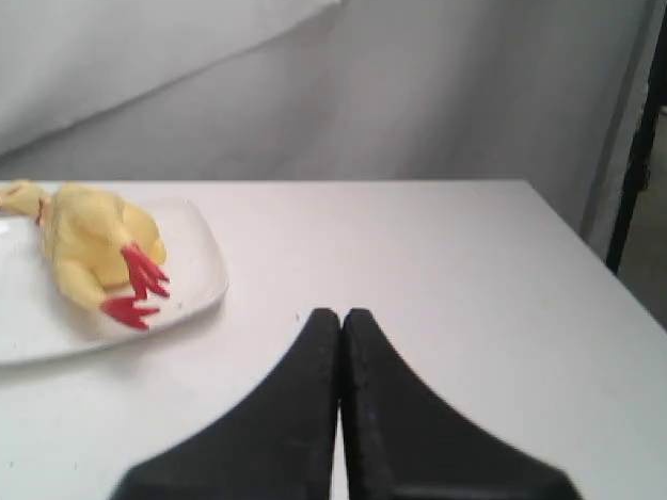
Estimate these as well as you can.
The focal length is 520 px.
Which has more distance from the camera: pixel (129, 305) or pixel (149, 76)?
Answer: pixel (149, 76)
From where the camera sits, does pixel (388, 184) lie nearer than the plate near (197, 274)? Reply YES or NO.
Answer: NO
which one closer to camera, pixel (461, 17) or the rubber chicken near (90, 243)?
Answer: rubber chicken near (90, 243)
